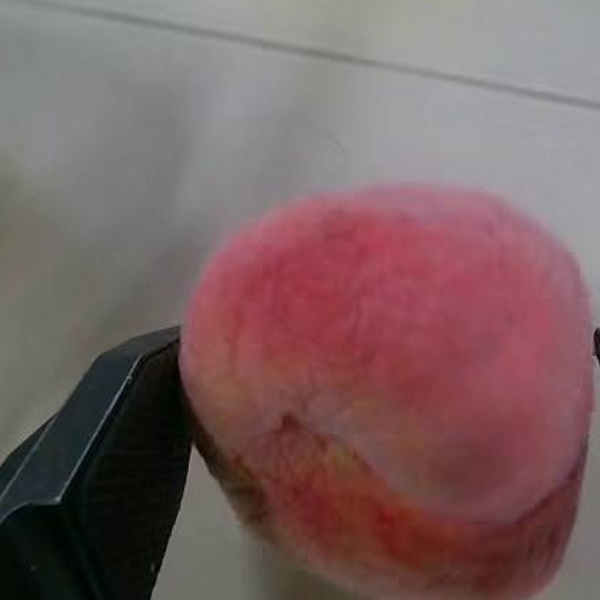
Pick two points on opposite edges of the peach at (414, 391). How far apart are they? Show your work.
Actual size ≈ 5.6 cm
Edge pixels: (180, 357), (591, 417)
Apparent size = √((591 - 180)² + (417 - 357)²) = 415 px
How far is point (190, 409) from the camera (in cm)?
7.7
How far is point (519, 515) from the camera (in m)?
0.069
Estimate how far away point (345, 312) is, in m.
0.065
